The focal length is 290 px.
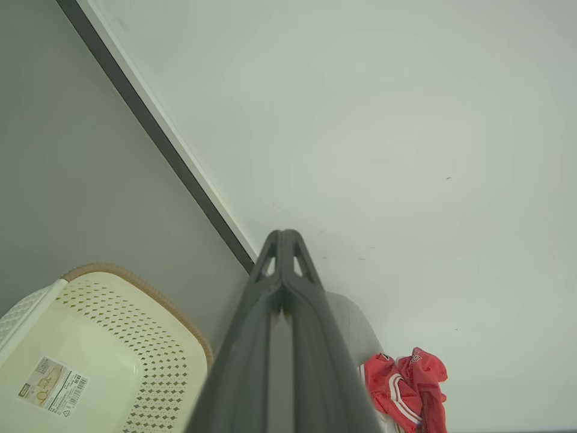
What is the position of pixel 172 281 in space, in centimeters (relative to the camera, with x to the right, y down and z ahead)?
(-26.5, 14.9, 65.1)

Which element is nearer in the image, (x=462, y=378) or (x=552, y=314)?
(x=552, y=314)

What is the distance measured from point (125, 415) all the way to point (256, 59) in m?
0.66

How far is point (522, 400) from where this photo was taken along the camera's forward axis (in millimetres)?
1085

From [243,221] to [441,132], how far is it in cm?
47.9

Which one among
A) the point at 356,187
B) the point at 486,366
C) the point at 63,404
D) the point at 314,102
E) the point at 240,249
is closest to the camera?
the point at 63,404

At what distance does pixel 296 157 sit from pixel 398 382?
0.51 meters

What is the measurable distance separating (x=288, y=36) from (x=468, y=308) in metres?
0.85

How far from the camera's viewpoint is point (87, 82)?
56.8 centimetres

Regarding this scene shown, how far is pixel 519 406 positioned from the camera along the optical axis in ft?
3.56

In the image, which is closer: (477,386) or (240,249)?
(240,249)

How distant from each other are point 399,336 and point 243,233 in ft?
2.07

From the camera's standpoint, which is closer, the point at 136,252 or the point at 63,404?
the point at 63,404

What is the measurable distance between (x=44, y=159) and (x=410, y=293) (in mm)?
900

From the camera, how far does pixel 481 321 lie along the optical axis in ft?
2.83

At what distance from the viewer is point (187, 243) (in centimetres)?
72.4

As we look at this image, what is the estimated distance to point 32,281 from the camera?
402 millimetres

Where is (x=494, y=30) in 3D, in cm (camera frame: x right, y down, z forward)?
(33.8, -30.5, 47.6)

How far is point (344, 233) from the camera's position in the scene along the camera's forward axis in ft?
2.40

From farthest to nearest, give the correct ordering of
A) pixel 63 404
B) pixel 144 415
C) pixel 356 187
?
pixel 356 187 > pixel 144 415 > pixel 63 404

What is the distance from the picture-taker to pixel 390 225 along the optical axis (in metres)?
0.71

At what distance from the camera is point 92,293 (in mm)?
371

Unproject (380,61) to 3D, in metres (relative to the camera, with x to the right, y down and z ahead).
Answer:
(0.163, -0.274, 0.521)
